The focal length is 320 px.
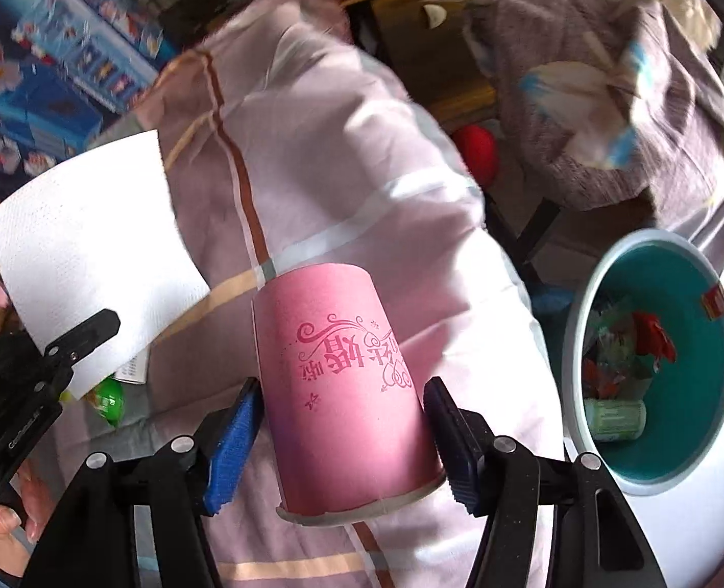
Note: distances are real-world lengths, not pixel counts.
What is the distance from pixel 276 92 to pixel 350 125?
0.086 meters

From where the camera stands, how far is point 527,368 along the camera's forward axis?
14.9 cm

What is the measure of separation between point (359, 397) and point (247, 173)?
221mm

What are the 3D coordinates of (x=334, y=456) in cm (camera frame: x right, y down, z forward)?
(-0.7, 4.5, 7.9)

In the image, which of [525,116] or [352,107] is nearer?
[352,107]

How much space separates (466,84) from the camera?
48.8 cm

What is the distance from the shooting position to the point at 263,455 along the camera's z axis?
0.172 metres

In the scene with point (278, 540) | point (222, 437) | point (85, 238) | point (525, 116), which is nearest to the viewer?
point (222, 437)

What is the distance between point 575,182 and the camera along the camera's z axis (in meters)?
0.222

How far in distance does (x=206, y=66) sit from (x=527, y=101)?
396mm

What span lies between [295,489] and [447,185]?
169 millimetres

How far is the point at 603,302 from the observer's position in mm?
286

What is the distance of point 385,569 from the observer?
13.0 cm

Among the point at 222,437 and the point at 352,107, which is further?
the point at 352,107

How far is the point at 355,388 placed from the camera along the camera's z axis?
8.9 centimetres

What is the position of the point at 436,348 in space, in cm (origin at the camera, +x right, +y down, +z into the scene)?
(3.5, 2.5, 14.3)

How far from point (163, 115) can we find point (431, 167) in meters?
0.408

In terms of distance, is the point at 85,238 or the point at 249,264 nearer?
the point at 85,238

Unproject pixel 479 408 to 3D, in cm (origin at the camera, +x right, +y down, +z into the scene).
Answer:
(5.7, 5.4, 13.7)

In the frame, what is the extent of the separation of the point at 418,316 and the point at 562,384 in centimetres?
14.5

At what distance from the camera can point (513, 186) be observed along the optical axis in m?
0.659

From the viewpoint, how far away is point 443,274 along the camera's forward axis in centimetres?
15.2

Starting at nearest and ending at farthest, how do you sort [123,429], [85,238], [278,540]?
[85,238] < [278,540] < [123,429]
